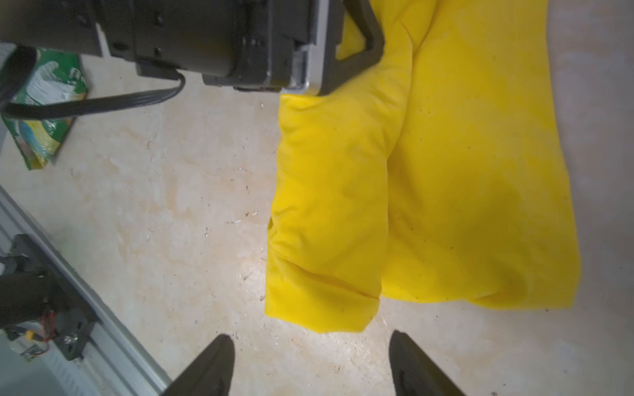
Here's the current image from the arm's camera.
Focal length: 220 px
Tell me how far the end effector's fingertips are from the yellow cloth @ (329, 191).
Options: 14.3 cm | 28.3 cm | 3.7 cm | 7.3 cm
7.3 cm
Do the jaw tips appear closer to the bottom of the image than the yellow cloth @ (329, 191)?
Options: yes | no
yes
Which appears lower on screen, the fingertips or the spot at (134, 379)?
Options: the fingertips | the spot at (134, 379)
the spot at (134, 379)
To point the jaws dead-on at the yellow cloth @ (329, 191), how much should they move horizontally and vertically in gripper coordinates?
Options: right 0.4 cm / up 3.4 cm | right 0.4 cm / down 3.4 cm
right 0.4 cm / up 3.4 cm
